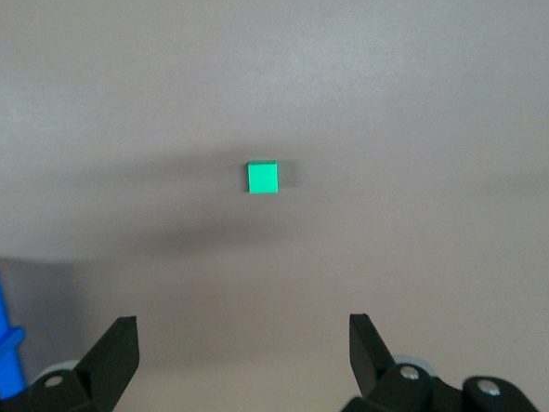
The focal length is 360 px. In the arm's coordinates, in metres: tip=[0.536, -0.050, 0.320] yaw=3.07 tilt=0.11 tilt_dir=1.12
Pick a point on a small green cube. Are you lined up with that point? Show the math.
Small green cube: at (262, 172)
Where the gripper would land: (265, 188)
Gap right in the picture ≈ -0.003 m
Gap up in the picture ≈ 0.020 m
Picture right, in the arm's axes = (cos(yaw), sin(yaw)) = (cos(3.07), sin(3.07)) = (-0.997, 0.072)
Picture up, in the arm's axes = (-sin(yaw), cos(yaw)) = (-0.072, -0.997)
Move = gap right × picture right + gap up × picture up = -0.003 × (-0.997, 0.072) + 0.020 × (-0.072, -0.997) = (0.002, -0.020) m
Target = tip + move = (0.536, -0.050) + (0.002, -0.020) = (0.538, -0.070) m
Distance to move = √(0.002² + (-0.020)²) = 0.02010 m
Lined up (within 0.02 m)? 0.02010 ≥ 0.02, so no
